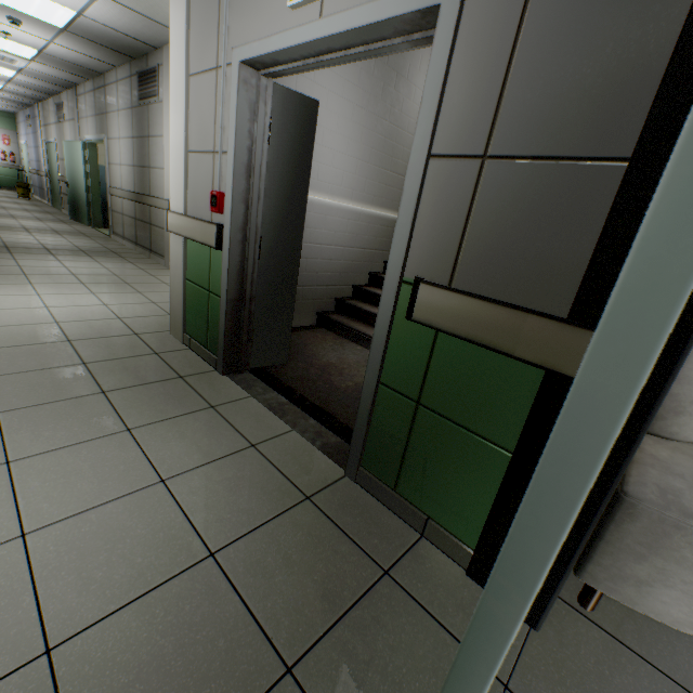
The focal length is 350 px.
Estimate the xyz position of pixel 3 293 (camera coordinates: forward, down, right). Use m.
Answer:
(3.65, -0.55, -3.61)

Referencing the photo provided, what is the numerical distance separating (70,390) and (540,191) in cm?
278

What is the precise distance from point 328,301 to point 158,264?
380 cm

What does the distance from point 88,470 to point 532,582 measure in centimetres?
191

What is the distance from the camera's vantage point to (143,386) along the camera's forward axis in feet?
8.01

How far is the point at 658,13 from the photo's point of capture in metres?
0.90

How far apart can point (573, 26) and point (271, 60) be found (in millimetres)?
1606

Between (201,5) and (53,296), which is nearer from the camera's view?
(201,5)

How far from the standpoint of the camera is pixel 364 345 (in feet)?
13.1

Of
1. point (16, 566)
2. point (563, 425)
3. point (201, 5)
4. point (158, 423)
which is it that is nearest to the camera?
point (563, 425)

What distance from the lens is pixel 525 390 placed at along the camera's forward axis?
1247mm

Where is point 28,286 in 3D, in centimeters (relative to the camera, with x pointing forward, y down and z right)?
(401, -70, -368)

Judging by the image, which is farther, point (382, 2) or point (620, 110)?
point (382, 2)

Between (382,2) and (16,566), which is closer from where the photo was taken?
(16,566)

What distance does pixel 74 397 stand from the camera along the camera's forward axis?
2.18 m

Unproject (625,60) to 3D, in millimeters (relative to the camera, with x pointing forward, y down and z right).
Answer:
(953, -787, 767)

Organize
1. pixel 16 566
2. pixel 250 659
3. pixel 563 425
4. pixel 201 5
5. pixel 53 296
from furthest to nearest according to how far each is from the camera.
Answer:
pixel 53 296
pixel 201 5
pixel 16 566
pixel 250 659
pixel 563 425

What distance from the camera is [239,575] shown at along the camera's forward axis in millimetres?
1317

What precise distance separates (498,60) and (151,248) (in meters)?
7.08

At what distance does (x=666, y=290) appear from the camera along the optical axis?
0.40 m

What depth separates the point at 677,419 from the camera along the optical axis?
62.9 inches

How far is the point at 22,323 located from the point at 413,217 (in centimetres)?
356

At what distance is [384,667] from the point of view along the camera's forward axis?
1.12 metres
